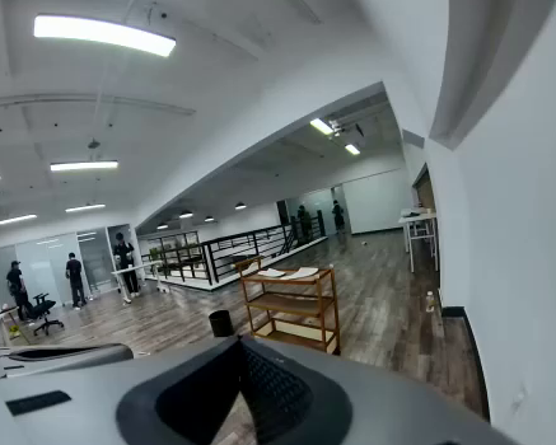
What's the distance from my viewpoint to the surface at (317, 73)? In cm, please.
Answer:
About 187.0 cm.
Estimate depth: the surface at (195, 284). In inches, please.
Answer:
About 154.3 in.
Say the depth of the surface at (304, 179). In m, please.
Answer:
About 6.644 m.
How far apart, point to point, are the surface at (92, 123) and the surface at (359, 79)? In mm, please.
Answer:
About 4091 mm.
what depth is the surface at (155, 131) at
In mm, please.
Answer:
About 3377 mm.
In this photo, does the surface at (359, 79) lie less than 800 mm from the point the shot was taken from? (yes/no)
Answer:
No.
